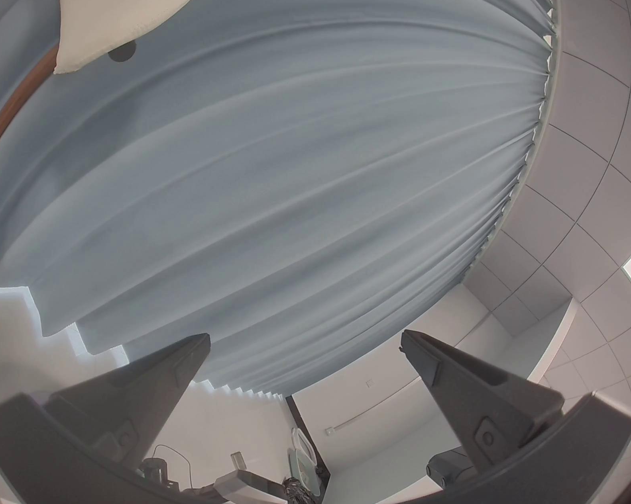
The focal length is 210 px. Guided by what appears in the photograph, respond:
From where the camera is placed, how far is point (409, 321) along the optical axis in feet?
7.730

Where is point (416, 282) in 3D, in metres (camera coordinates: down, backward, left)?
(0.206, -1.309, -0.672)

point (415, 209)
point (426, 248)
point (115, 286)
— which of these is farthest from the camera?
point (426, 248)

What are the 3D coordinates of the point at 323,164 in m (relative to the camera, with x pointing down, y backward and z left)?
(-0.174, -0.392, -0.018)

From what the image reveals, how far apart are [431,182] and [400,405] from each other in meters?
2.431

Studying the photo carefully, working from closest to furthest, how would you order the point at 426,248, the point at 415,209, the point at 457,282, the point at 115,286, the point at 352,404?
the point at 115,286 → the point at 415,209 → the point at 426,248 → the point at 352,404 → the point at 457,282

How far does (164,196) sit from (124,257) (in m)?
0.149

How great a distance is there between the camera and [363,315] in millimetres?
1211

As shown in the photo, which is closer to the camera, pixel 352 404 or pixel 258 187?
pixel 258 187

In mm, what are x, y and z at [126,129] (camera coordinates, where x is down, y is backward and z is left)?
(-177, -199, 277)

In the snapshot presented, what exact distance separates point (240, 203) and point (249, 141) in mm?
125

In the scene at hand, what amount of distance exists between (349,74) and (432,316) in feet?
9.347

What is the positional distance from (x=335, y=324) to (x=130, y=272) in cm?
96.4

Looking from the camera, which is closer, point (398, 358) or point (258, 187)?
point (258, 187)

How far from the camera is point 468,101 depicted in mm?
492

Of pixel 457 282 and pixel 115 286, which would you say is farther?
pixel 457 282

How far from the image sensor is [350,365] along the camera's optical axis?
7.579ft

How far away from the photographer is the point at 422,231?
772 millimetres

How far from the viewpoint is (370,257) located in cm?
72.7

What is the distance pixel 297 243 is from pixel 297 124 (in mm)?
278

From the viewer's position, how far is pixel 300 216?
514 millimetres

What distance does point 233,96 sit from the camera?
23.1 cm

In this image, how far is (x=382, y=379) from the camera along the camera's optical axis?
215.6 cm
